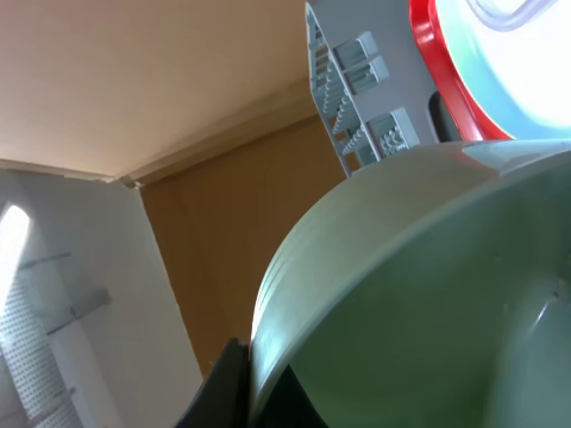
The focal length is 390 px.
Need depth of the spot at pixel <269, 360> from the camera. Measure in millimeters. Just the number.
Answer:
69
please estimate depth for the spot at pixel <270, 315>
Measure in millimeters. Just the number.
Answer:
82
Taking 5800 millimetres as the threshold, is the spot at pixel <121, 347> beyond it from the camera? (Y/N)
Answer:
N
